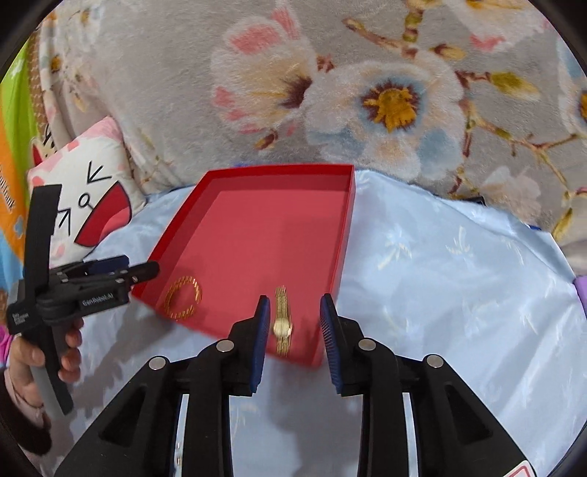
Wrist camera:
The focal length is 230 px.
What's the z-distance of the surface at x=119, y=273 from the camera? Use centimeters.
15.0
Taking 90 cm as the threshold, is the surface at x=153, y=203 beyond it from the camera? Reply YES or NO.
NO.
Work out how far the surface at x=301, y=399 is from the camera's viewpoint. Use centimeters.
17.1
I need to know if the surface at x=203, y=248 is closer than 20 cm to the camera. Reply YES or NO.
NO.
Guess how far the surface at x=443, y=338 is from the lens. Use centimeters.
17.0
